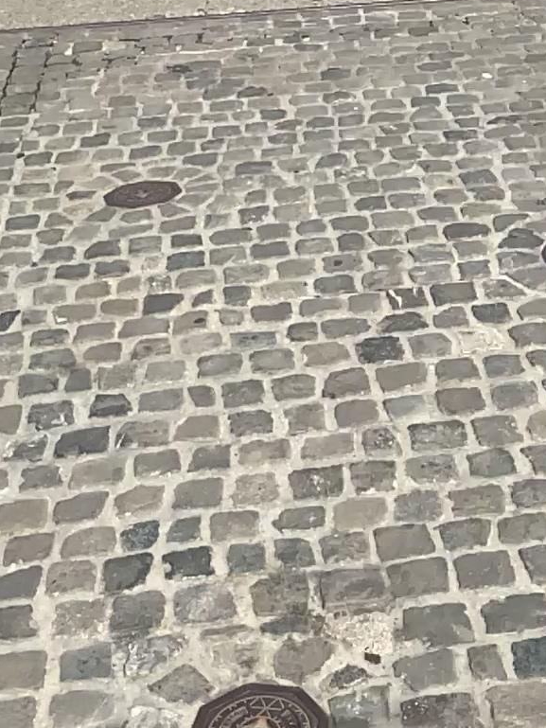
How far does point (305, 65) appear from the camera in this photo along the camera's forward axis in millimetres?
4619

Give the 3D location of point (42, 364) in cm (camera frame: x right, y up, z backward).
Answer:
(-47, 0, -312)

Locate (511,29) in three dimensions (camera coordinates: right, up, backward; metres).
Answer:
(0.75, 1.05, -4.72)

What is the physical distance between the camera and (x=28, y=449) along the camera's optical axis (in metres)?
2.84

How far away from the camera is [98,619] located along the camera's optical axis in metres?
2.39

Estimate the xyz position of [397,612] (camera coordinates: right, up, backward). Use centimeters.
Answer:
(19, -38, -233)

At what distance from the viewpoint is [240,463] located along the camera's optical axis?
2727 mm

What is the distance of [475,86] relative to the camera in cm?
431

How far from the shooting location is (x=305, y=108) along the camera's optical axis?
14.1ft

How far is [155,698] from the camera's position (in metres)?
2.23

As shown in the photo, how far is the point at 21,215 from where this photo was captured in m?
3.79

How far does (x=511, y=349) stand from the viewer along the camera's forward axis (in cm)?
299
